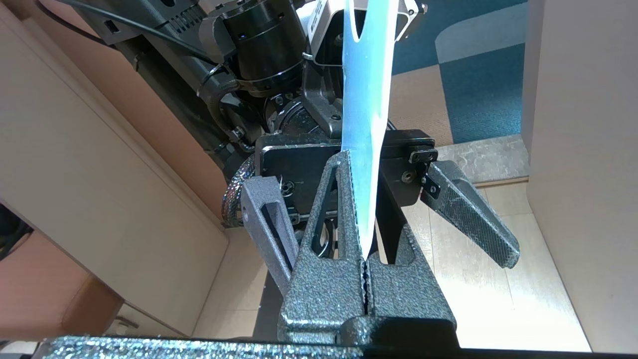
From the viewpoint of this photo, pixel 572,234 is 71.0 cm away.
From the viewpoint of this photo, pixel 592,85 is 51.9 cm away.
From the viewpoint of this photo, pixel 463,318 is 86.1 cm away.
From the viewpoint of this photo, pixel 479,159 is 120.1 cm away.
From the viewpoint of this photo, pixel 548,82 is 69.9 cm away.
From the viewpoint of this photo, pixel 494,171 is 113.1 cm away.
